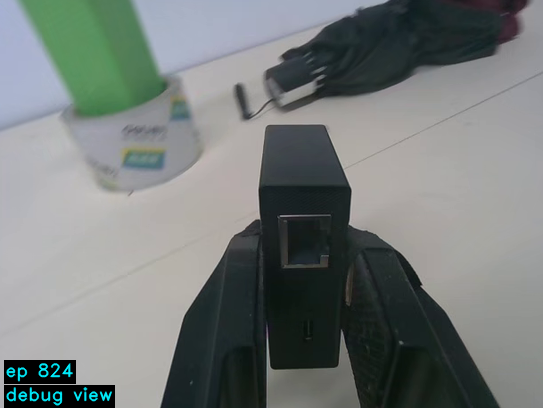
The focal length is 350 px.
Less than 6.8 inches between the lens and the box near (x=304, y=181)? Yes.
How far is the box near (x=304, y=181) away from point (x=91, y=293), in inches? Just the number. 6.2
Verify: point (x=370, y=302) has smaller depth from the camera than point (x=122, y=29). Yes.
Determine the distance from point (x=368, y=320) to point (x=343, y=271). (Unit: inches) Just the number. 0.5
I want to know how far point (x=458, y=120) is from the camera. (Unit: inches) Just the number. 10.4
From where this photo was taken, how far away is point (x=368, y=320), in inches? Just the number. 2.7
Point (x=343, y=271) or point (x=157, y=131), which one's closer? point (x=343, y=271)
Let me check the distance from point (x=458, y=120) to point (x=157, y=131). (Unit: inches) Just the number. 8.9
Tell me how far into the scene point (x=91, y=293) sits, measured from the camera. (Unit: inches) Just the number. 7.2
